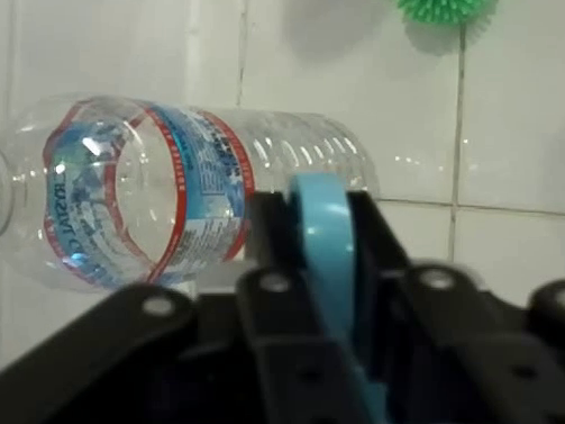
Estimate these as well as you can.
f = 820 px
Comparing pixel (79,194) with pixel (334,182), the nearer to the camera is pixel (334,182).
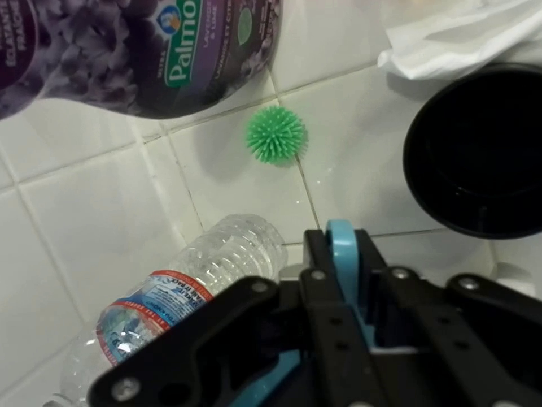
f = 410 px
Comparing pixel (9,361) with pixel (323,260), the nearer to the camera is pixel (323,260).
